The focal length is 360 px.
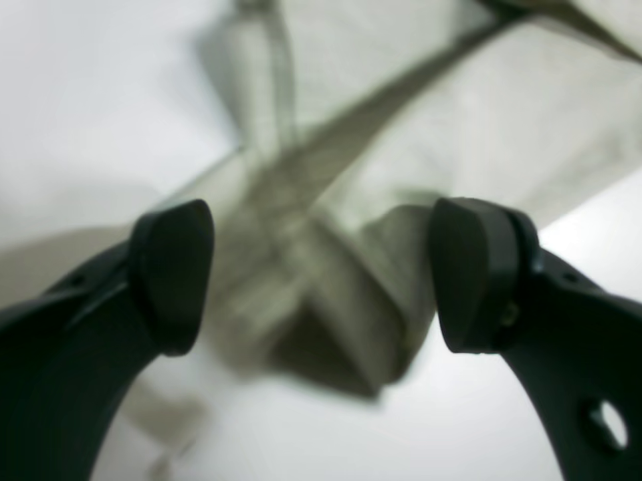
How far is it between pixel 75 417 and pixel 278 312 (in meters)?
0.10

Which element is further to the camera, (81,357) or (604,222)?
(604,222)

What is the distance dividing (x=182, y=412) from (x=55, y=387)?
0.11 meters

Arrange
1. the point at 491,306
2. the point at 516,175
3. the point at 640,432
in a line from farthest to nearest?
the point at 516,175, the point at 491,306, the point at 640,432

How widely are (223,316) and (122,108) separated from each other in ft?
0.35

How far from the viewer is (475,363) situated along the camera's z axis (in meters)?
0.17

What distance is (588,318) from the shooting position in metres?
0.06

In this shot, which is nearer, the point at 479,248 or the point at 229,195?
the point at 479,248

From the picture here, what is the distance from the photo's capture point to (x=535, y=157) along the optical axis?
0.487 ft

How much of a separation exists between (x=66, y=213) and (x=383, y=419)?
0.17 meters

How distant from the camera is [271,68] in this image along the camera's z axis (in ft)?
0.54

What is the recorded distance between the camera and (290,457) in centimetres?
16.2

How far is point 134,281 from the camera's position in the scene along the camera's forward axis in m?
0.07

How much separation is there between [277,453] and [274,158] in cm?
13.0

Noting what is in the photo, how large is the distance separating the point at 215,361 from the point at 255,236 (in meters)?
0.06

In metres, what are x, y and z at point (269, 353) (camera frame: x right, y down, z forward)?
(-0.023, 0.051, 0.165)

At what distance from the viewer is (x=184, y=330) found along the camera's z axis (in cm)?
9.1

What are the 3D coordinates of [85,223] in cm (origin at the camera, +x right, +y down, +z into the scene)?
(-10.4, -0.8, 16.3)

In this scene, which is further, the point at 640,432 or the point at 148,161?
the point at 148,161

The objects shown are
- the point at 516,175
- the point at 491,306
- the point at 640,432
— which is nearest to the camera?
the point at 640,432

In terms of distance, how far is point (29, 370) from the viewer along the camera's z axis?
5.7cm

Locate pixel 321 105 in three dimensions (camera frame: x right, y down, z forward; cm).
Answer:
(0.0, -5.6, 15.2)

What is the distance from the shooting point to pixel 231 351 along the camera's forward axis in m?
0.16
